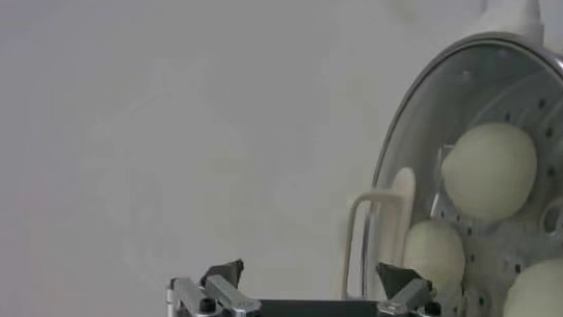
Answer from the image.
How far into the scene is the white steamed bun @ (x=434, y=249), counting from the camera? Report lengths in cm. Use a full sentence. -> The white steamed bun @ (x=434, y=249) sits 30.7cm from the camera.
